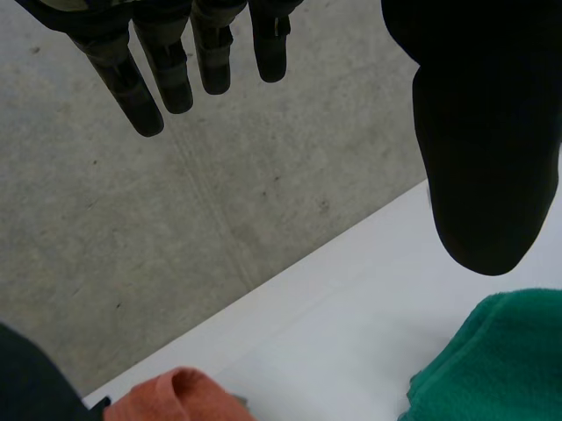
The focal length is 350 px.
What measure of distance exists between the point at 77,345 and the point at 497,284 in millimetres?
581

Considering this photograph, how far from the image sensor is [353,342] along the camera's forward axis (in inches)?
15.17

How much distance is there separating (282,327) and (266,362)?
6.7 cm

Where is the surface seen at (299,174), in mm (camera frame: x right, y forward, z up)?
(34, 679, 76)

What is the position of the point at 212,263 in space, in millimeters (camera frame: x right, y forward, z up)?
(-123, 610, -89)

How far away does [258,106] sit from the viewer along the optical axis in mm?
629

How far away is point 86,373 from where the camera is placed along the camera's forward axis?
0.525m

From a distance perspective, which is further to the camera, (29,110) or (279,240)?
(279,240)

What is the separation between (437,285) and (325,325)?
0.487 ft

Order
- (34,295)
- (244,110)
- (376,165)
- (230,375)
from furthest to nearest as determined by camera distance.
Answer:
(376,165)
(244,110)
(34,295)
(230,375)

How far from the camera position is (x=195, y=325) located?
23.45 inches

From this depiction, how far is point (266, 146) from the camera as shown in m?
0.642

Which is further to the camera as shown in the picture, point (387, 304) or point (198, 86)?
point (198, 86)

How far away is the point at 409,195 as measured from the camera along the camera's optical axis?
0.783 metres

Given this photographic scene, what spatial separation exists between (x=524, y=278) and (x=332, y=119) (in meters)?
0.450

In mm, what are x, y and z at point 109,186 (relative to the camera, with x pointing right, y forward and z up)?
(-264, 524, 41)

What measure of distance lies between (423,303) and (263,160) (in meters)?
0.373

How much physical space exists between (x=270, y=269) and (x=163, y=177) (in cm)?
26.1

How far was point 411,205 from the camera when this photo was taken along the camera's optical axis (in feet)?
2.344

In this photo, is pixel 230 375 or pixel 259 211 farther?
pixel 259 211

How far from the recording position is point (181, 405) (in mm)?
333

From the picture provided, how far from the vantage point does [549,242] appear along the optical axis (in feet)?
1.414

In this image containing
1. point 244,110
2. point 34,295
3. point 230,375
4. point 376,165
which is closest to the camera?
point 230,375
